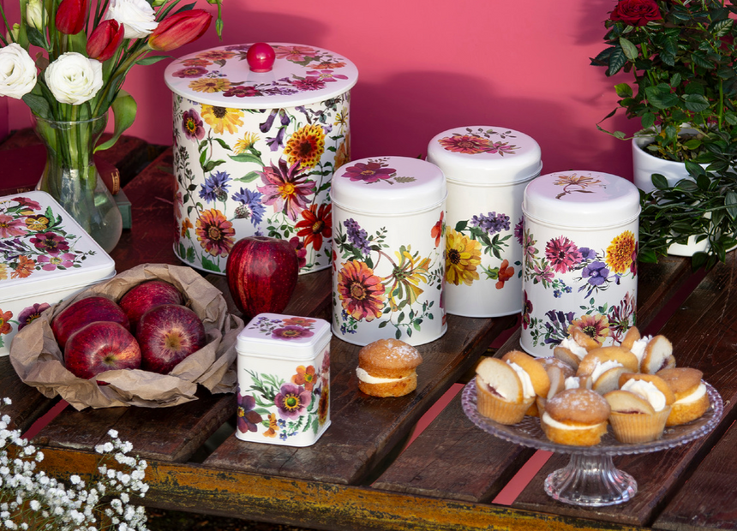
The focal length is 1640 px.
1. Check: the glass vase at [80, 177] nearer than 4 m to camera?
Yes
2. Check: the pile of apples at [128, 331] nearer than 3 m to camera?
Yes
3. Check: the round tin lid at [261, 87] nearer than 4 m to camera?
Yes
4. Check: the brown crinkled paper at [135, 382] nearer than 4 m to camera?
Yes
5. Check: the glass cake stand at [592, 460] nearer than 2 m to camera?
Yes
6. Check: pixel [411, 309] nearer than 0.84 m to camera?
No
